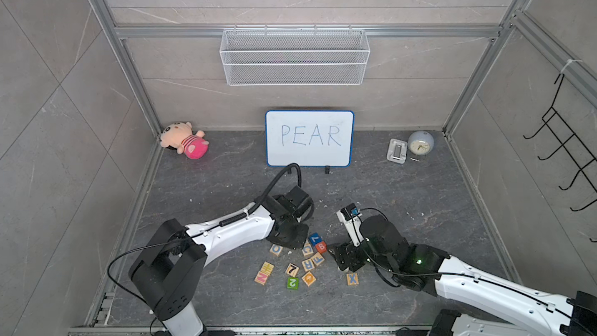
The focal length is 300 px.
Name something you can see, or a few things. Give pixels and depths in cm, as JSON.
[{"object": "wooden block orange picture", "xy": [309, 278], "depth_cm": 85.1}, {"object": "wooden block yellow symbol", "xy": [266, 267], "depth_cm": 86.9}, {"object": "round white clock", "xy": [421, 142], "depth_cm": 109.5}, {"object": "white wire basket", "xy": [339, 59], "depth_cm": 90.4}, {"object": "small white rectangular box", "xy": [396, 151], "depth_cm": 114.4}, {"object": "wooden block pink N", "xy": [261, 278], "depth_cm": 85.5}]
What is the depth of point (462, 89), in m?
1.127
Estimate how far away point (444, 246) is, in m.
0.927
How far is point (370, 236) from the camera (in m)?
0.608
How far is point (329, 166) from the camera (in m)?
1.093
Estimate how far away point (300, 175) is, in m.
0.794
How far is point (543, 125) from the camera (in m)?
0.801
